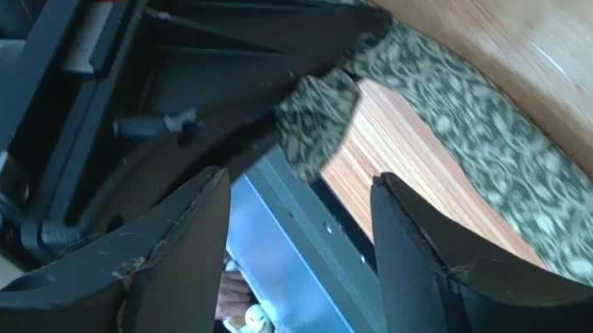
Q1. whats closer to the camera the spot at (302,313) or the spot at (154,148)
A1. The spot at (154,148), I think.

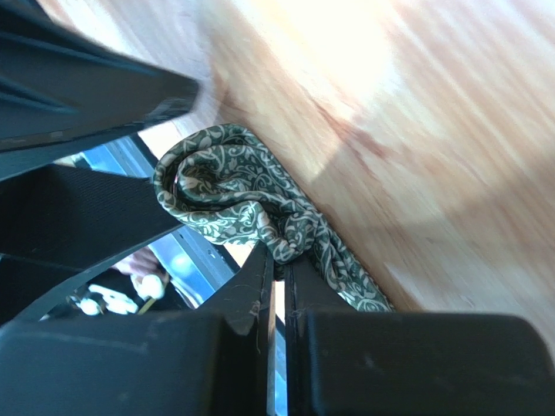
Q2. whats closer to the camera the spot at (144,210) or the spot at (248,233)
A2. The spot at (248,233), I think.

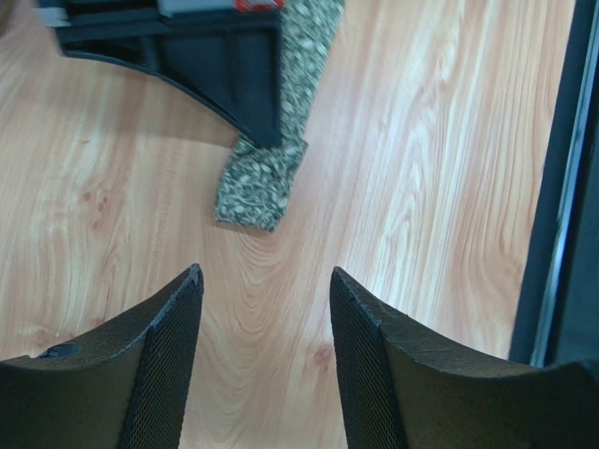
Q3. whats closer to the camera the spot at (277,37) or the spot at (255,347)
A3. The spot at (277,37), I think.

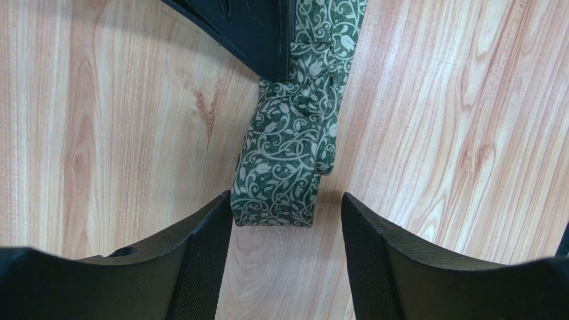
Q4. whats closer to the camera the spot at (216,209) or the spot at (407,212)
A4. The spot at (216,209), I think.

